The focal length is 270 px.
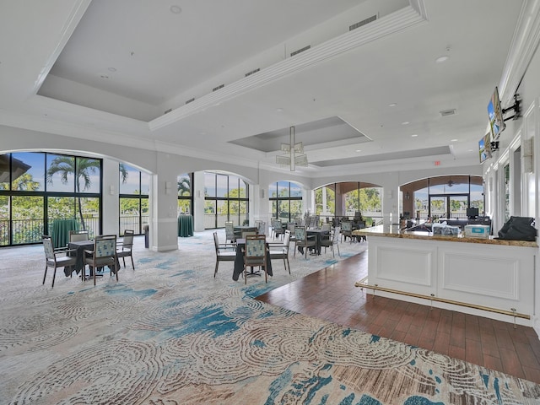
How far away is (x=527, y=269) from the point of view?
10.0ft

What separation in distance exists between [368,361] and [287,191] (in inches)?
585

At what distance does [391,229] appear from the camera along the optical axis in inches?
173

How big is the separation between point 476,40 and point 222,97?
375 cm

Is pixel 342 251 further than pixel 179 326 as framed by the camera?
Yes

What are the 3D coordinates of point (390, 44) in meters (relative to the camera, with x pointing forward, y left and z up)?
(3.24, -1.43, 1.88)

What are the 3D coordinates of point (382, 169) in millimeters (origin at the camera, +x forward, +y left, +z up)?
(13297, -5507, 1629)

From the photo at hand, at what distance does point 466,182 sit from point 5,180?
18.6 meters

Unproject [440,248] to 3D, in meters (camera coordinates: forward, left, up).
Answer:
(3.59, -2.26, -0.61)

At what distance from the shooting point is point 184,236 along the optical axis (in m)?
12.3

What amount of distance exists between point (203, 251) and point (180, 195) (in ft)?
22.7

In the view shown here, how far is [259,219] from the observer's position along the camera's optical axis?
1220 cm

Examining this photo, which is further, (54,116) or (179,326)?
(54,116)

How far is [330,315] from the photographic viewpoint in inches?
135

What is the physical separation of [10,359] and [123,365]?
1.14 meters

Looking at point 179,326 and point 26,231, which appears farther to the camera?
point 26,231

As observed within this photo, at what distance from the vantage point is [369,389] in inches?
82.4

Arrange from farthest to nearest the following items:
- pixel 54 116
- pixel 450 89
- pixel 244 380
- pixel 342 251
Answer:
pixel 342 251, pixel 54 116, pixel 450 89, pixel 244 380

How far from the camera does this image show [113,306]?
12.5ft

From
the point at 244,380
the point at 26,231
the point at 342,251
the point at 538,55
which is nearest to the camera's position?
the point at 244,380

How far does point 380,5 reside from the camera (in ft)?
11.1

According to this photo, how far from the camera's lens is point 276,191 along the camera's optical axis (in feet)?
57.0

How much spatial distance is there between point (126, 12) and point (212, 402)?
454cm
